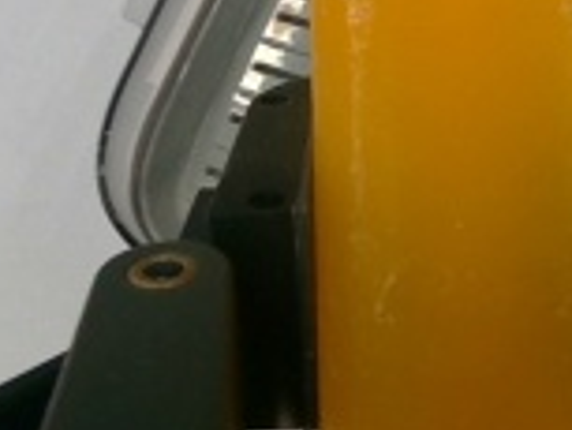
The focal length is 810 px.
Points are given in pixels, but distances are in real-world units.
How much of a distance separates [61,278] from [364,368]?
0.200 m

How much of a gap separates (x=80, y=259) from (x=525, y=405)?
0.676 feet

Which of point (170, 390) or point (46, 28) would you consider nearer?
point (170, 390)

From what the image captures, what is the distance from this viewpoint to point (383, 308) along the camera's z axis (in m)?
0.081

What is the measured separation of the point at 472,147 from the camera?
8.0cm

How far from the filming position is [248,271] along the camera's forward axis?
0.276 ft

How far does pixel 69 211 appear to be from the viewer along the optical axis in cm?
26.9

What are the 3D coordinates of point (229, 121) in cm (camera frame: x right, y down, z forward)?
(-1.5, -2.7, 23.5)

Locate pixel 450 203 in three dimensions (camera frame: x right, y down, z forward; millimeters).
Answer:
(17, -1, 80)

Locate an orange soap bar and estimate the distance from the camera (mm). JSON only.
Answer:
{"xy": [465, 185], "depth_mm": 80}

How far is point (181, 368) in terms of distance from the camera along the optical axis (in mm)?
67

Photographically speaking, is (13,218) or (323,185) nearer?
(323,185)

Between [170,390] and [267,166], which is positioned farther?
[267,166]

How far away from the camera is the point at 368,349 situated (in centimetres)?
8.2

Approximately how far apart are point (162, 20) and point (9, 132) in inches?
3.71

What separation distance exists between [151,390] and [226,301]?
0.013 m

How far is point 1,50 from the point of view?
282mm

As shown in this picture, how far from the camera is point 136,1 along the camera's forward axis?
0.200 meters
